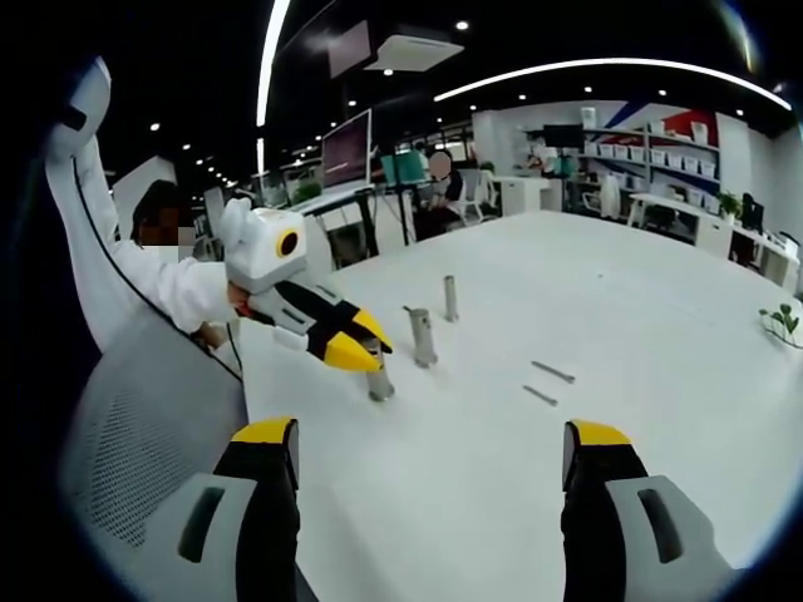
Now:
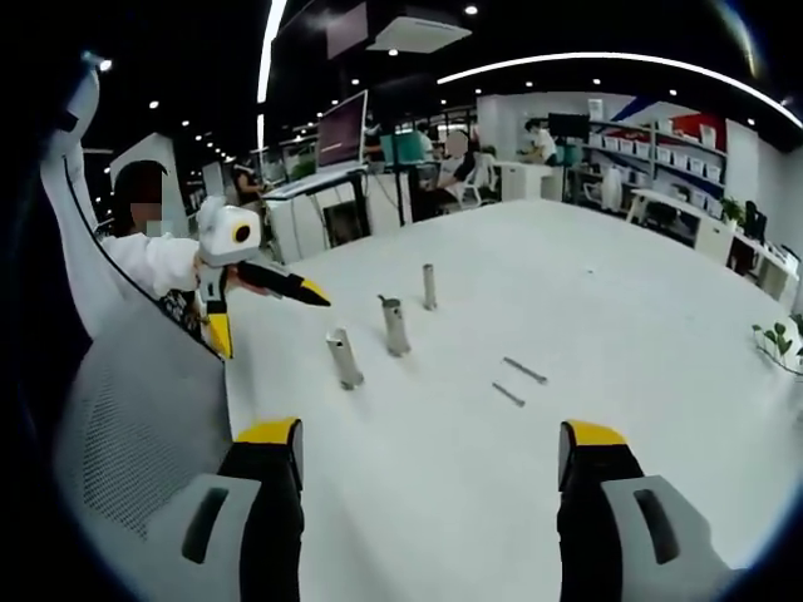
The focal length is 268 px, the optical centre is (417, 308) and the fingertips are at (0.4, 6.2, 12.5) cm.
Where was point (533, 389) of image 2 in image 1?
[563, 389]
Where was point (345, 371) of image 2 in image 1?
[375, 384]
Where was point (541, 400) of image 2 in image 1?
[572, 399]
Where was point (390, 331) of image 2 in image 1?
[418, 342]
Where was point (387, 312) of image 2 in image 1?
[414, 323]
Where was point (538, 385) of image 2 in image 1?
[568, 385]
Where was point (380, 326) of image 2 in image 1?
[407, 338]
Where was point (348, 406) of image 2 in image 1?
[377, 417]
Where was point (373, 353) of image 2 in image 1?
[401, 365]
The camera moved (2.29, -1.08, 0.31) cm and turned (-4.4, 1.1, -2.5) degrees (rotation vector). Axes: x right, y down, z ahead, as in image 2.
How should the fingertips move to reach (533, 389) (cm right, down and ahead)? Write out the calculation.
Match in image 1: (563, 389)
Lens distortion: too large to triangulate
Depth ≈ 23.4 cm
Right of the camera ≈ 11.2 cm
Down from the camera ≈ 7.9 cm
From the fingertips = (right, down, depth) - fingertips = (11.2, 7.9, 23.4) - (0.4, 6.2, 12.5) = (10.8, 1.7, 10.9) cm
Between the fingers? no
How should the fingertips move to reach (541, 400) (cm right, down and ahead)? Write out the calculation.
Match in image 1: (572, 399)
Lens distortion: too large to triangulate
Depth ≈ 22.1 cm
Right of the camera ≈ 11.5 cm
Down from the camera ≈ 8.7 cm
From the fingertips = (right, down, depth) - fingertips = (11.5, 8.7, 22.1) - (0.4, 6.2, 12.5) = (11.1, 2.5, 9.6) cm
Between the fingers? no
